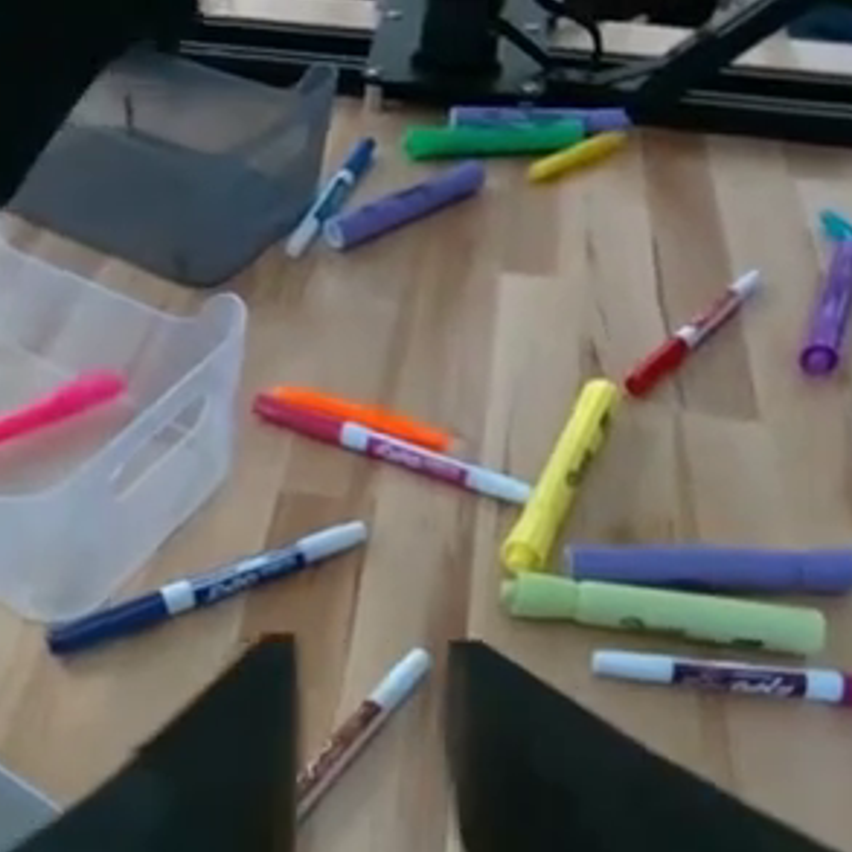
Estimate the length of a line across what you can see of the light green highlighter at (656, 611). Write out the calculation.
Physical span ≈ 12.0 cm
Endpoints: (503, 592), (823, 633)
Span in the image = √((823 - 503)² + (633 - 592)²) = 323 px
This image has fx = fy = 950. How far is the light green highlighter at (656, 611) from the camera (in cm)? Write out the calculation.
Distance from the camera = focal length × physical span / span in the image = 950 × 12.0 / 323 = 35.3 cm
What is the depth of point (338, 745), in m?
0.331
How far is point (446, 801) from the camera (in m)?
0.323
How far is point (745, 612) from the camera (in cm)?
35.9
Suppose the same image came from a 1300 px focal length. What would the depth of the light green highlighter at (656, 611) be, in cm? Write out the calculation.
Distance from the camera = focal length × physical span / span in the image = 1300 × 12.0 / 323 = 48.3 cm
